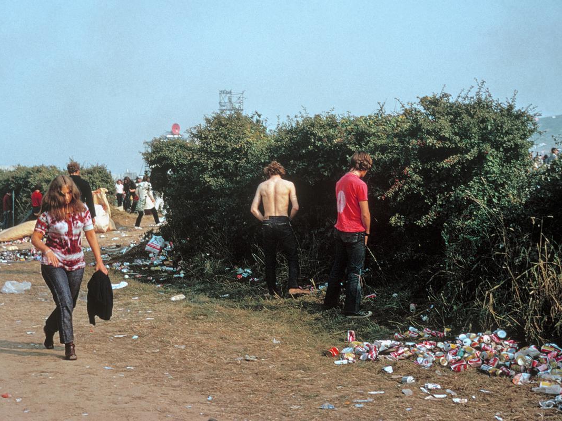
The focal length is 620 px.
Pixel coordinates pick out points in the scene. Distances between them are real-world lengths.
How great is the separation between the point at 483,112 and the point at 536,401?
4.27 meters

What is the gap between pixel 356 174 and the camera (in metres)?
7.35

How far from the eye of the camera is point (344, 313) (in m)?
7.37

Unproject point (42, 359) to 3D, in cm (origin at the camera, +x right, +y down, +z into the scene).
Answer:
(-224, 140, 580)

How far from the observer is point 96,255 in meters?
6.04

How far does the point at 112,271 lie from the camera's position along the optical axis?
11849mm

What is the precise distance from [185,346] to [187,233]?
6364mm

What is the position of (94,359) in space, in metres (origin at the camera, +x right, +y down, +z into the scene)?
(-1.77, 1.41, 5.88)

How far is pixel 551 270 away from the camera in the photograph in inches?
231

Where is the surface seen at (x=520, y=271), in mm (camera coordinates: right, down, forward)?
(2456, 630, 6426)

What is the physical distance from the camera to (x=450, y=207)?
7572 mm

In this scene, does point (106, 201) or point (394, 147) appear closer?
point (394, 147)

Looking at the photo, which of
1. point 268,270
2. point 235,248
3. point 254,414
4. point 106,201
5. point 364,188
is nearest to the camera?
point 254,414

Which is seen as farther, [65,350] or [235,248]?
[235,248]

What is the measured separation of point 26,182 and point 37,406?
22.4 meters

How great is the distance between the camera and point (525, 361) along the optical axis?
17.4ft

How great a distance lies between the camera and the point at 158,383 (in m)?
5.18

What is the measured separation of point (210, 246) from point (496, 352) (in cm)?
675

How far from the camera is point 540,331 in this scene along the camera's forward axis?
574 centimetres

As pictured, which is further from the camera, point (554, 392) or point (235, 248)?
point (235, 248)

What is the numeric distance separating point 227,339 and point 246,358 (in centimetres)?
76

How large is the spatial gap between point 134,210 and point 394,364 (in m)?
21.3

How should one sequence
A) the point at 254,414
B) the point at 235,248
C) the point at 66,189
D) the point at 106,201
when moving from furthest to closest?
1. the point at 106,201
2. the point at 235,248
3. the point at 66,189
4. the point at 254,414
